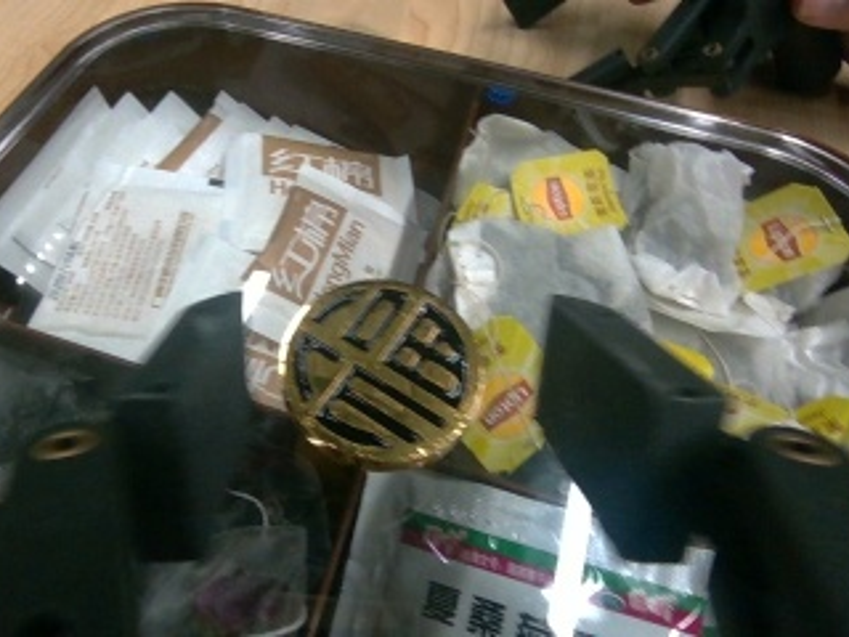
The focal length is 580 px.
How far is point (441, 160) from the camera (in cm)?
21.1
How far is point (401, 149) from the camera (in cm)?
21.8
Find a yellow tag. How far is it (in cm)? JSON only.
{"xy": [566, 200], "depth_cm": 17.7}
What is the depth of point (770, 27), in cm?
20.8
